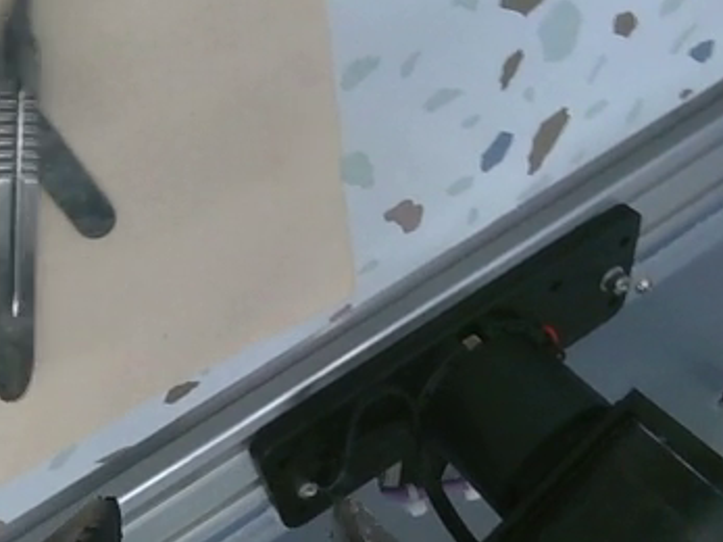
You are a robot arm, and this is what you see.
depth at the aluminium rail located at (217, 422) ... 30.2 cm
pixel (76, 505) z distance from camera ... 27.9 cm
Euclidean the aluminium rail located at (217, 422)–pixel (692, 484) ... 16.5 cm
pixel (171, 474) range from camera ... 29.6 cm
nearest to cam (pixel (674, 324)|pixel (703, 478)) ... pixel (703, 478)
Euclidean distance pixel (674, 324) to pixel (551, 465) ... 23.6 cm
pixel (692, 484) depth value ... 26.4 cm
